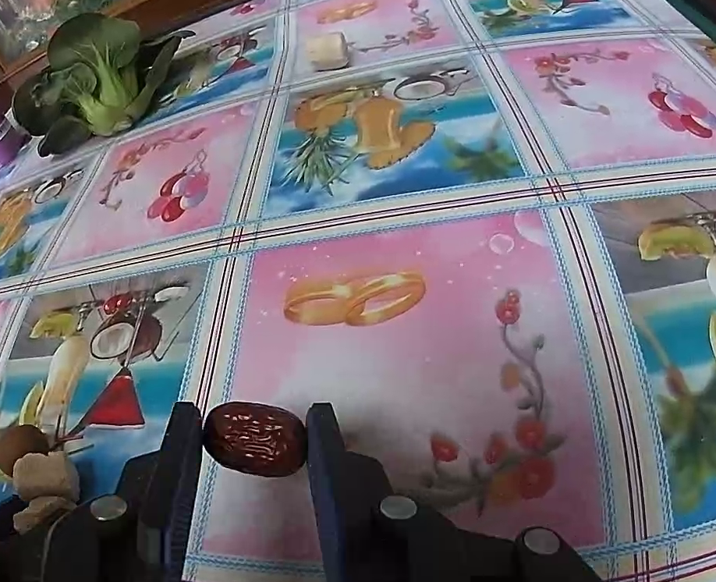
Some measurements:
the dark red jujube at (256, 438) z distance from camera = 11.2 cm
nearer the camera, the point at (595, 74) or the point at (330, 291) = The point at (330, 291)
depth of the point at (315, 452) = 10.4 cm
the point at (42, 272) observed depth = 24.7 cm
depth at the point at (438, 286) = 17.5 cm
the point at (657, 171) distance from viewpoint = 18.3 cm
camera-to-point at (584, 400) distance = 13.5 cm
